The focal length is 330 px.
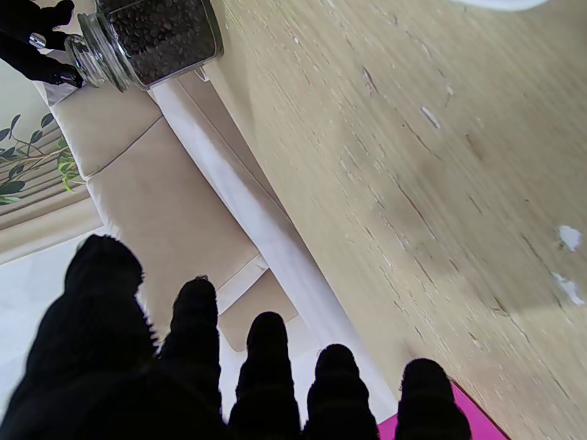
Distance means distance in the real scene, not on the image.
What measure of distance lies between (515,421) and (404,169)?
19.2 centimetres

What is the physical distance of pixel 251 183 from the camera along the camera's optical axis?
64.2 cm

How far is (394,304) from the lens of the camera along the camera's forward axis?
32.4 cm

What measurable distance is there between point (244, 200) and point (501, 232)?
1.629 ft

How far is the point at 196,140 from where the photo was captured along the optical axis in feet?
2.237

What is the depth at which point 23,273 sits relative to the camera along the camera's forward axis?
21.03 inches

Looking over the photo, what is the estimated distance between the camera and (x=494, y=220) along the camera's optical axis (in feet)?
0.548

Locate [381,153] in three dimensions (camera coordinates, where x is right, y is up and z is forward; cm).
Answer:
(5.7, 4.3, 22.4)

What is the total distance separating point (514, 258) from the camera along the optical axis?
16.8 cm

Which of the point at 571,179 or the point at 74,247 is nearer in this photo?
the point at 571,179

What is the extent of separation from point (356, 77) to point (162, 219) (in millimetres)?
490

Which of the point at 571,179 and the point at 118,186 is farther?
the point at 118,186

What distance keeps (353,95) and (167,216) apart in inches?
18.71

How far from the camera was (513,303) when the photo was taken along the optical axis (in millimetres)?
182

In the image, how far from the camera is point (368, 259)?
1.090 ft

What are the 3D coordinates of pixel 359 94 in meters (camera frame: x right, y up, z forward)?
(0.041, 0.078, 0.213)

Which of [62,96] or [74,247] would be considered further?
[62,96]
